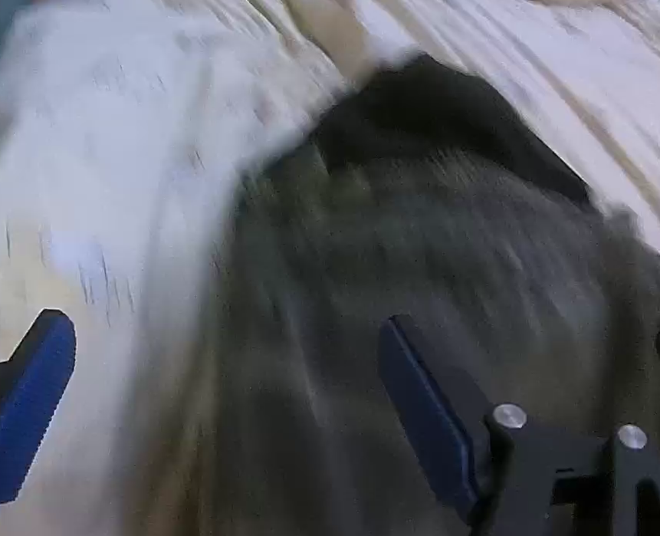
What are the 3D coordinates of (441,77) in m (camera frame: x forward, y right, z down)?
(0.336, 0.090, -0.140)

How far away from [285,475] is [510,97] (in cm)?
44.0

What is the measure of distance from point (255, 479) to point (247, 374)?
38mm

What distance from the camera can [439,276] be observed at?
171mm

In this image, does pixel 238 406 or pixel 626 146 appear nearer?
pixel 238 406

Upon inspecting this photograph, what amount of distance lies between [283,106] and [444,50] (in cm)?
21.8

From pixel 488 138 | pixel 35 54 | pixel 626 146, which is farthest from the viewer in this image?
pixel 626 146

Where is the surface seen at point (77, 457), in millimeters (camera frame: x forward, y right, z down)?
(131, -78, 66)

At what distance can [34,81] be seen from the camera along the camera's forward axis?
0.191 m

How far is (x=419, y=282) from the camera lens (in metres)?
0.170

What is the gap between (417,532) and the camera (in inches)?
5.55

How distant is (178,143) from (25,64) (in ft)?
0.325

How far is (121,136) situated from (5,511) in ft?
0.570

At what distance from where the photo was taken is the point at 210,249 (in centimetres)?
22.8

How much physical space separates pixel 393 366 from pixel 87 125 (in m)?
0.178

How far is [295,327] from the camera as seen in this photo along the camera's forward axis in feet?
0.547

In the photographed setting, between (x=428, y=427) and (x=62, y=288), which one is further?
(x=62, y=288)

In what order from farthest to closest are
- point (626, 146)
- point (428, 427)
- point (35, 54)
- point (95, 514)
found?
point (626, 146) → point (35, 54) → point (95, 514) → point (428, 427)

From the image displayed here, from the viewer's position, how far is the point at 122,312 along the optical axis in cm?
16.3

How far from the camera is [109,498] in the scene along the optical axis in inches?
5.40

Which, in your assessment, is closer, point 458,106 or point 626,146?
point 458,106

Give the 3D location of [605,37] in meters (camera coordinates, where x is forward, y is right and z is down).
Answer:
(0.649, 0.504, -0.357)

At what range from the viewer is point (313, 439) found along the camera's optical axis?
0.485ft
